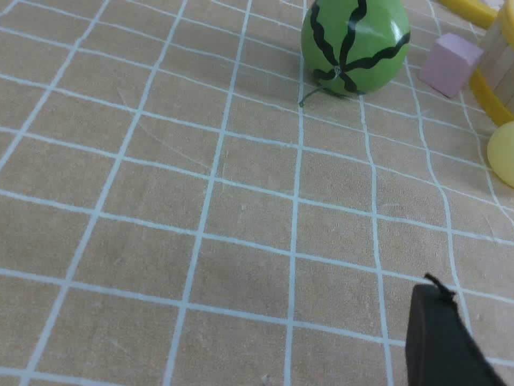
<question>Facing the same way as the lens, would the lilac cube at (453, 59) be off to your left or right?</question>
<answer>Right</answer>
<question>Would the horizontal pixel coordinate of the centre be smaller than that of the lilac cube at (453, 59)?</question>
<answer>Yes</answer>
